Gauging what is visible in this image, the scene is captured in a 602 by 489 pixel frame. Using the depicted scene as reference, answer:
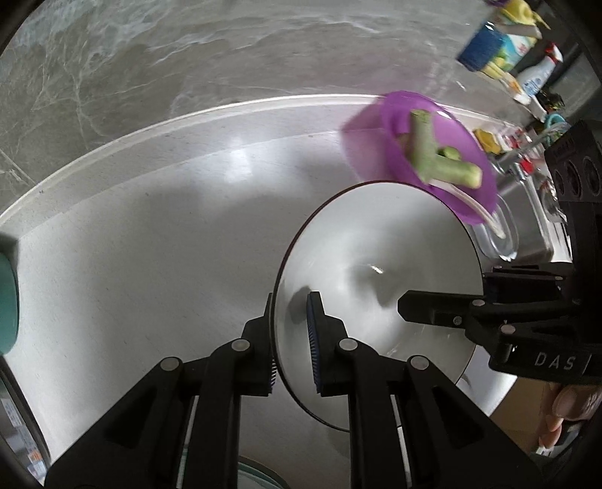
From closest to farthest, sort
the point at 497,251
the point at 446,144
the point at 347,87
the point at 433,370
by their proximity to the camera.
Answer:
1. the point at 433,370
2. the point at 347,87
3. the point at 446,144
4. the point at 497,251

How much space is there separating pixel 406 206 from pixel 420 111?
239 millimetres

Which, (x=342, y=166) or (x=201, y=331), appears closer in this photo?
(x=201, y=331)

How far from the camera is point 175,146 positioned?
0.233m

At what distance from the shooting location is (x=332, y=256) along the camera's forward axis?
0.149 m

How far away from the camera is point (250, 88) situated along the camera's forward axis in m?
0.210

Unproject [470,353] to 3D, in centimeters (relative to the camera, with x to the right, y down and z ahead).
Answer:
(11.4, 7.5, 11.1)

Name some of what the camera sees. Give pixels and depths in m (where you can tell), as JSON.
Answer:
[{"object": "clear glass dish", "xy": [509, 245]}, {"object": "speckled white counter", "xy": [151, 233], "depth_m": 0.232}, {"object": "purple bowl", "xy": [459, 135], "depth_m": 0.342}]

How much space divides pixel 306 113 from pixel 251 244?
0.605 ft

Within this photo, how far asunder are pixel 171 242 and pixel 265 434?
24.2 cm

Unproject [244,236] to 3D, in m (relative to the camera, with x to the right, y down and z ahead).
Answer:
(-0.062, -0.006, 0.255)

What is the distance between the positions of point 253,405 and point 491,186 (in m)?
0.490

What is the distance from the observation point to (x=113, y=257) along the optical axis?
213 mm

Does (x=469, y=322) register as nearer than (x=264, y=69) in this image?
Yes

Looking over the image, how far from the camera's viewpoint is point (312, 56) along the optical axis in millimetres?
190

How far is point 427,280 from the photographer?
0.512 ft

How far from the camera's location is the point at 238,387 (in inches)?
2.60

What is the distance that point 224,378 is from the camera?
6.1 centimetres
